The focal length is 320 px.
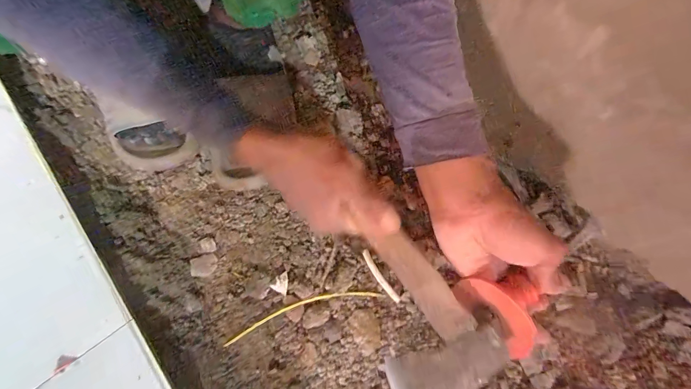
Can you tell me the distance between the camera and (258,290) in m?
0.40

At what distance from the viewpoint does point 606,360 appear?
0.38 m

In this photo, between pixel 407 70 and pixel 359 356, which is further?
pixel 359 356

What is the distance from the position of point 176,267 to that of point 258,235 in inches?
4.07

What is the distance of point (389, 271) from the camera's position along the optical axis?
0.40 m

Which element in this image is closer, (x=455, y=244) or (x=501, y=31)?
(x=455, y=244)

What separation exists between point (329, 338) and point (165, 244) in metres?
0.23

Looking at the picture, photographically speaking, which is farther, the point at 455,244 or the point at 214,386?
the point at 214,386

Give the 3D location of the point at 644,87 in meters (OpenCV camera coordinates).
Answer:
(0.249, -0.089, 0.270)

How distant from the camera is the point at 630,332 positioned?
397mm

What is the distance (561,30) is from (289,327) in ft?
1.34

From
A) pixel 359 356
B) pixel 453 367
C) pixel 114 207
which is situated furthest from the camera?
pixel 114 207

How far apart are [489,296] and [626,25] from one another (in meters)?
0.24

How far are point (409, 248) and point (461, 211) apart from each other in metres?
0.05

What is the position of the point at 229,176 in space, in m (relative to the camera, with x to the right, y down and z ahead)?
(-0.153, -0.023, 0.431)

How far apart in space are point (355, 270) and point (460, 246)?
0.16m

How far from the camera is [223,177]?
43.3cm

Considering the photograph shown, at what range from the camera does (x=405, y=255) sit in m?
0.28

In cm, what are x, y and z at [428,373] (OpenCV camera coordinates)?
(6.8, 14.6, 26.4)

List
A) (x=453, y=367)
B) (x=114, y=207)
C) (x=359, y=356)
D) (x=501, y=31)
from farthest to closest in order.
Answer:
(x=114, y=207)
(x=359, y=356)
(x=501, y=31)
(x=453, y=367)

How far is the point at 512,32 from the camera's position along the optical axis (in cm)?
32.2

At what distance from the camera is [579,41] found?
28.4 centimetres

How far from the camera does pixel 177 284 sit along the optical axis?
0.39 m
